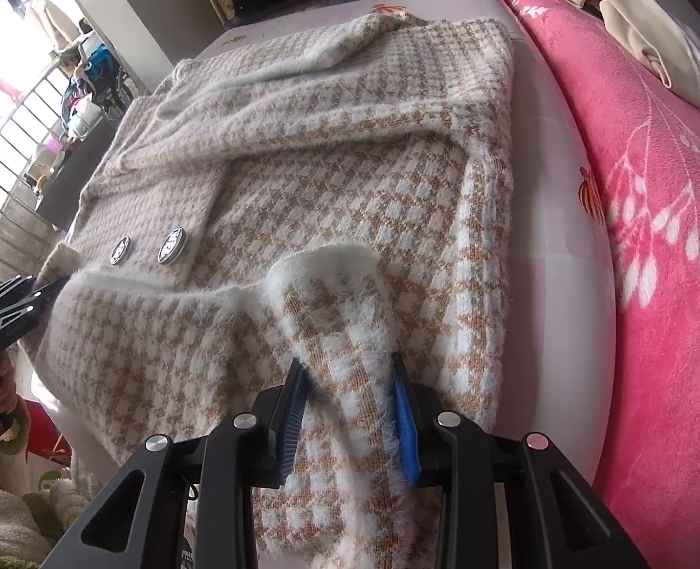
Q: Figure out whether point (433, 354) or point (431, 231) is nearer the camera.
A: point (433, 354)
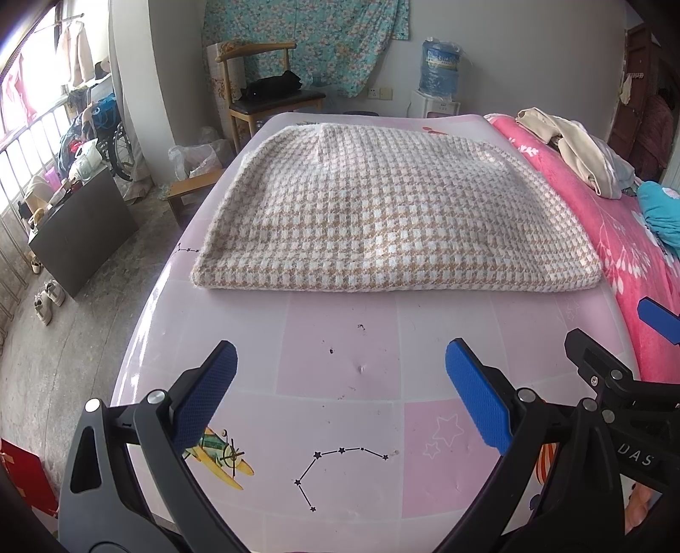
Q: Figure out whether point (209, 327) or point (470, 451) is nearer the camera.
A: point (470, 451)
